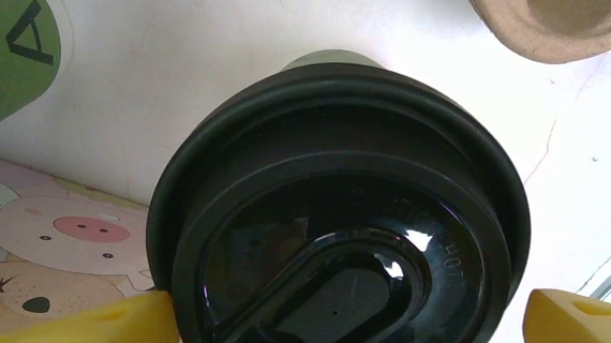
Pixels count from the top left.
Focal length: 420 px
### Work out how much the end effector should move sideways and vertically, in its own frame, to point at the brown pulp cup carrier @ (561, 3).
The sideways and vertical offset from the gripper's axis to the brown pulp cup carrier @ (561, 3) is 7.4 cm right and 5.7 cm up.

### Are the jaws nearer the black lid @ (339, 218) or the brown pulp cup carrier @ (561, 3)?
When the black lid @ (339, 218) and the brown pulp cup carrier @ (561, 3) are compared by distance to the fingertips, the closer is the black lid.

